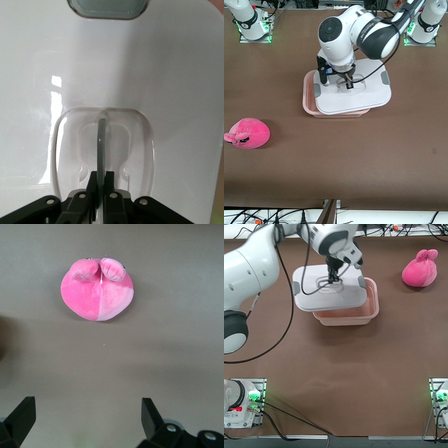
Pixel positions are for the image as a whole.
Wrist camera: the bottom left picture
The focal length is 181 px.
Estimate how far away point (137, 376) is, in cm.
59.0
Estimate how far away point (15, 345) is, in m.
0.579
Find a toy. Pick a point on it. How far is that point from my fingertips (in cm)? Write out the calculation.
Where the fingertips would meet: pixel (90, 402), depth ≈ 16.4 cm
Toy: pixel (97, 295), depth ≈ 40.0 cm
Forward = object depth - fingertip depth = 40.0 - 16.4 = 23.6 cm
Right of the fingertips ≈ -0.1 cm
Down from the fingertips ≈ -15.1 cm
Total distance = √(forward² + right² + down²) = √(23.6² + (-0.1)² + (-15.1)²) = 28.0 cm
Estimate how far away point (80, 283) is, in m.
0.401
